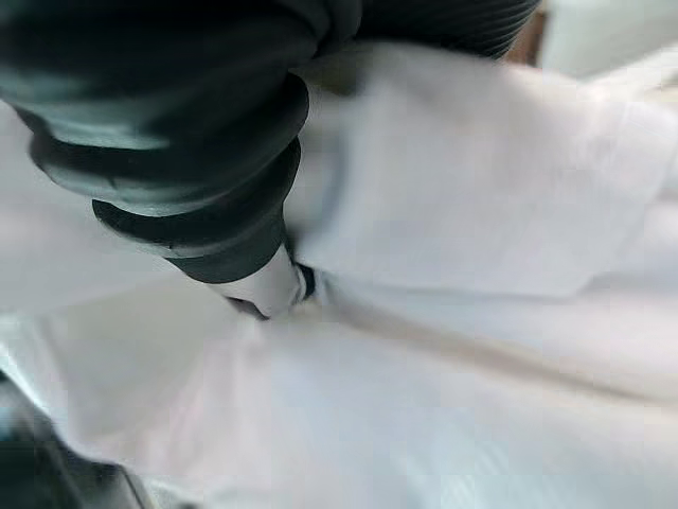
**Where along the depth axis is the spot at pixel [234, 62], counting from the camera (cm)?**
4.7cm

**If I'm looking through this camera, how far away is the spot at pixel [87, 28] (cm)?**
3.8cm

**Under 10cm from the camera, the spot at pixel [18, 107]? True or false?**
true

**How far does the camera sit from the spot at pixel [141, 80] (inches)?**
1.7in

